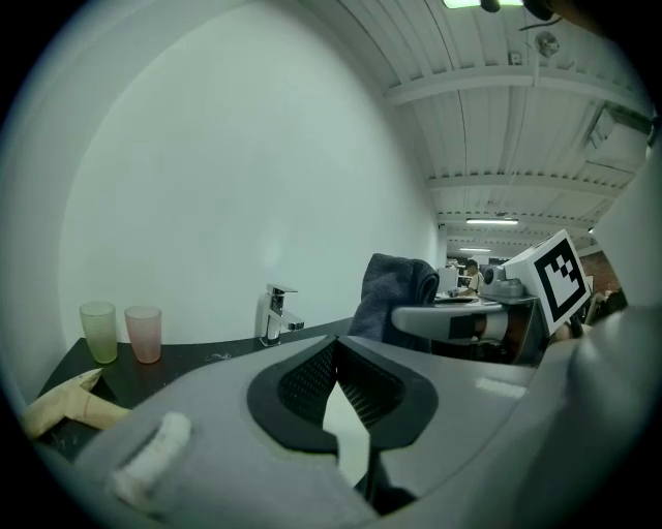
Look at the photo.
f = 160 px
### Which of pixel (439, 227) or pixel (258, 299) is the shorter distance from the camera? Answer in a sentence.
Pixel (258, 299) is closest.

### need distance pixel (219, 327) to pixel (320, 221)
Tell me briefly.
Estimated: 47.8 cm.

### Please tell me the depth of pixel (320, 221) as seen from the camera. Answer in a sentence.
I'd estimate 58.6 cm.

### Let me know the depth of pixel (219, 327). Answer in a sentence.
Its depth is about 33.9 cm.

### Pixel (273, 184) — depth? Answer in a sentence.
That's 42.7 cm.

